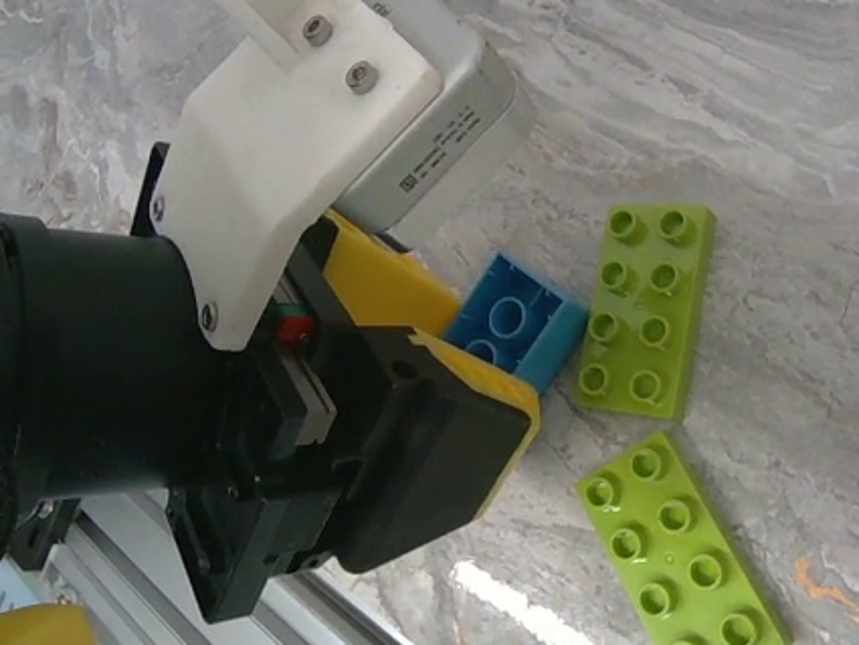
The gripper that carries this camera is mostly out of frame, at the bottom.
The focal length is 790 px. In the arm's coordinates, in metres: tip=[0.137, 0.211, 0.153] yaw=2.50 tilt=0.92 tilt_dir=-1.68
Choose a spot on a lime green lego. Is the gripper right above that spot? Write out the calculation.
Lime green lego: at (708, 621)
Where the gripper would land: (777, 605)
Gap right in the image: about -0.017 m
Gap up in the image: about -0.004 m
Image right, in the arm's axes = (cos(yaw), sin(yaw)) = (cos(2.50), sin(2.50)) = (-0.801, 0.598)
Image up, in the arm's axes = (-sin(yaw), cos(yaw)) = (-0.598, -0.801)
Move = gap right * image right + gap up * image up = -0.017 * (-0.801, 0.598) + (-0.004) * (-0.598, -0.801) = (0.016, -0.007) m
New position = tip + move = (0.137, 0.211) + (0.016, -0.007) = (0.153, 0.204) m
Length of the move = sqrt(0.016^2 + (-0.007)^2) = 0.017 m
Lined up (within 0.02 m)? 0.017 < 0.02, so yes
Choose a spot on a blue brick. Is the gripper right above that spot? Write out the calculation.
Blue brick: at (520, 322)
Where the gripper would land: (777, 605)
Gap right in the image: about -0.066 m
Gap up in the image: about 0.087 m
Image right, in the arm's axes = (cos(yaw), sin(yaw)) = (cos(2.50), sin(2.50)) = (-0.801, 0.598)
Image up, in the arm's axes = (-sin(yaw), cos(yaw)) = (-0.598, -0.801)
Move = gap right * image right + gap up * image up = -0.066 * (-0.801, 0.598) + 0.087 * (-0.598, -0.801) = (0.001, -0.109) m
New position = tip + move = (0.137, 0.211) + (0.001, -0.109) = (0.138, 0.102) m
Length of the move = sqrt(0.001^2 + (-0.109)^2) = 0.109 m
Lined up (within 0.02 m)? 0.109 >= 0.02, so no
